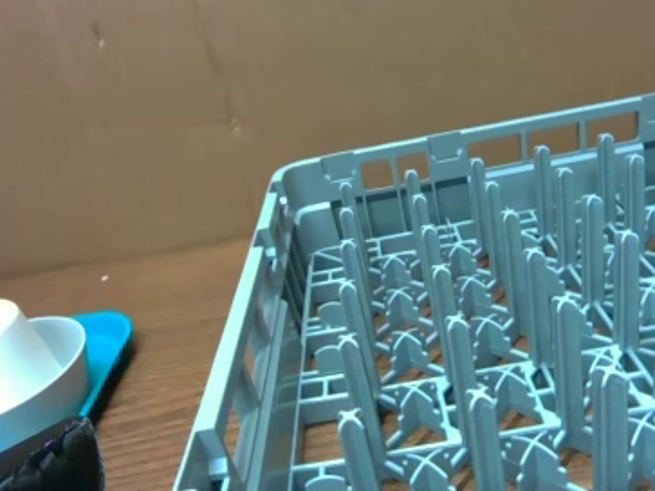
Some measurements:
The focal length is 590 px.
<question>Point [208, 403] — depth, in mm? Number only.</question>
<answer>250</answer>
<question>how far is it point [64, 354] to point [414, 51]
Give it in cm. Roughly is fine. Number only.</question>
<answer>40</answer>
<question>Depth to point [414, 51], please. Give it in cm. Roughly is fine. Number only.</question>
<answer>56</answer>
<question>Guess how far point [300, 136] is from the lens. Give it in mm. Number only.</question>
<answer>603</answer>
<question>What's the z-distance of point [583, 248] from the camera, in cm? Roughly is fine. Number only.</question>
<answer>38</answer>
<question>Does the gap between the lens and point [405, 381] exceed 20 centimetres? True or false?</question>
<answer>True</answer>
